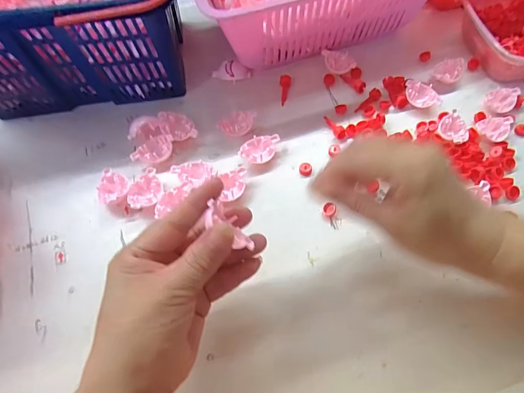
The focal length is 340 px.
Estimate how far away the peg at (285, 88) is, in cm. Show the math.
Endpoints: (286, 74), (283, 106)
Real span ≈ 3.5 cm
Span in the image = √((286 - 283)² + (106 - 74)²) = 32 px
Distance = focal length × real span / span in the image = 340 × 3.5 / 32 = 37.2 cm
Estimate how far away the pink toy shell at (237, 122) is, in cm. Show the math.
Endpoints: (218, 123), (254, 123)
Real span ≈ 3.6 cm
Span in the image = 254 - 218 = 36 px
Distance = focal length × real span / span in the image = 340 × 3.6 / 36 = 34.0 cm
